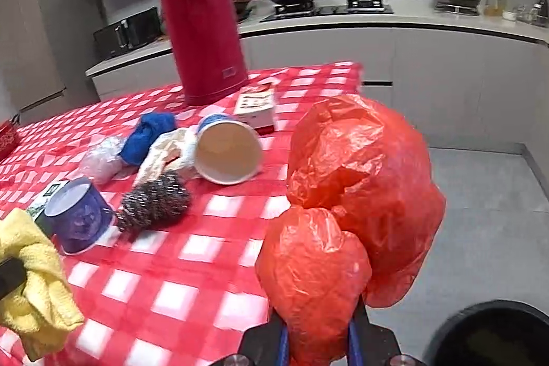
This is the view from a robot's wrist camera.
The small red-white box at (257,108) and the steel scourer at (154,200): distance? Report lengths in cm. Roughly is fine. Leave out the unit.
19
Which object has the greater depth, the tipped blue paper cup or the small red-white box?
small red-white box
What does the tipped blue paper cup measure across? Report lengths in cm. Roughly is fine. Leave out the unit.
7
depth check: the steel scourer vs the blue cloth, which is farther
blue cloth
